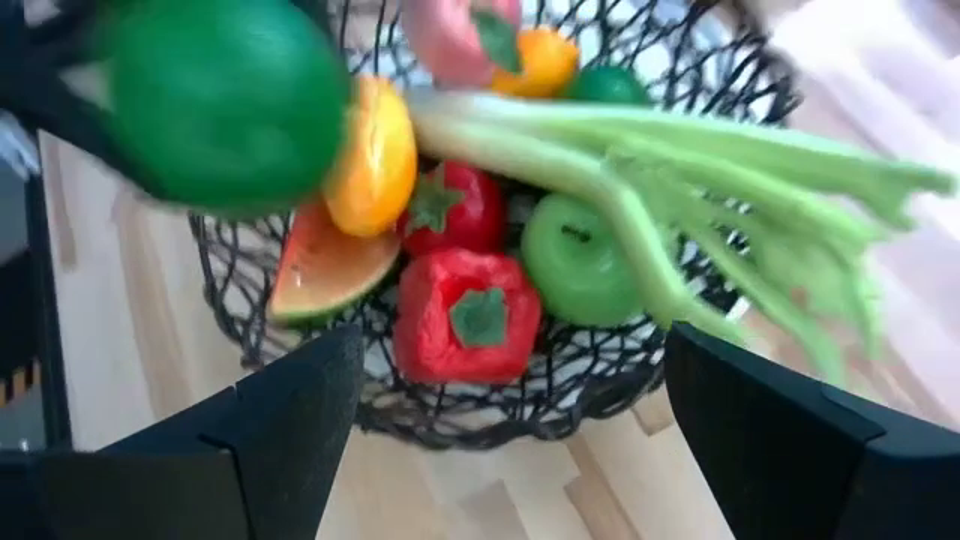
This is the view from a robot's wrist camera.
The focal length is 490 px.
### If a pan meant to centre the basket at (714,36) went the wrong way, which edge of the view would the basket at (714,36) drift toward, left or right?
a: right
b: left
a: right

### With col = 1 - int(2 * x / width), which index would the basket at (714,36) get, column 1 or column 0?
a: column 1
b: column 0
b: column 0

